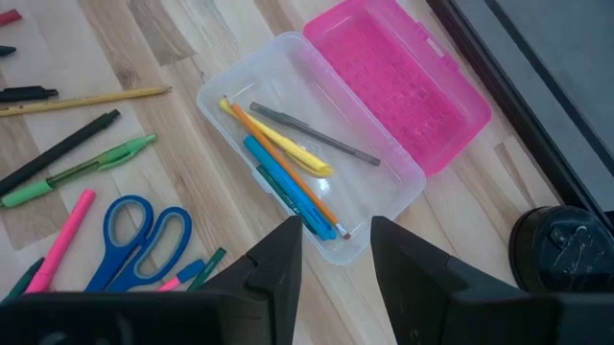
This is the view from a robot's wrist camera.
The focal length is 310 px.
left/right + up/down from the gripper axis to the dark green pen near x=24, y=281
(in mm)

Left by 242 millimetres, down by 115 millimetres.

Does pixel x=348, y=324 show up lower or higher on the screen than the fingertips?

Lower.

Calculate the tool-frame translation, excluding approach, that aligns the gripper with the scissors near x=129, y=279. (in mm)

Left by 164 millimetres, down by 121 millimetres.

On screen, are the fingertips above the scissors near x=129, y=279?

Yes.

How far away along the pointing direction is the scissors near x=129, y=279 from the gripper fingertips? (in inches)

4.7 inches.

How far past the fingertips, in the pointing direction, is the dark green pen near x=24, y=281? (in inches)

4.3 inches.

